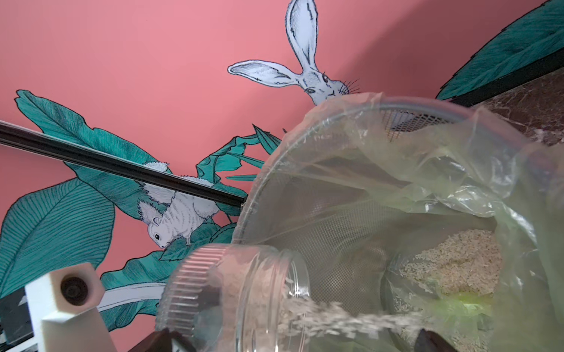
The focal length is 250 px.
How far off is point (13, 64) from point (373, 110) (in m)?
0.571

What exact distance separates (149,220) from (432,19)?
736 mm

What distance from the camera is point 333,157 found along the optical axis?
0.215 m

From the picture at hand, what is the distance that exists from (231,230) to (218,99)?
0.493m

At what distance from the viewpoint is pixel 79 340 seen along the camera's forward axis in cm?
14.8

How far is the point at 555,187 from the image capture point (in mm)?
89

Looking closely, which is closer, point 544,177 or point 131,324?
point 544,177

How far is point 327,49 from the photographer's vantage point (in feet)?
1.207

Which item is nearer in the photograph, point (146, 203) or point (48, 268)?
point (48, 268)

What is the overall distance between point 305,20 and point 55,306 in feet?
1.173

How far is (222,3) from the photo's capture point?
1.087 feet

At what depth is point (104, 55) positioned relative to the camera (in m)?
0.411

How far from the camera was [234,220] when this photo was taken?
87.3 centimetres

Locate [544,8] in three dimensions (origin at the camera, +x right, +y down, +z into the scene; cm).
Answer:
(30.7, -18.2, 30.0)

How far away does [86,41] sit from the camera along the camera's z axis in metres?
0.392

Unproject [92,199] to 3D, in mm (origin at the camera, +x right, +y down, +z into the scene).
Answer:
(-470, 58, 638)

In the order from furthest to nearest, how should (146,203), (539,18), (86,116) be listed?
(146,203), (86,116), (539,18)

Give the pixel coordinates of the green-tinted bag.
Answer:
[517,241]
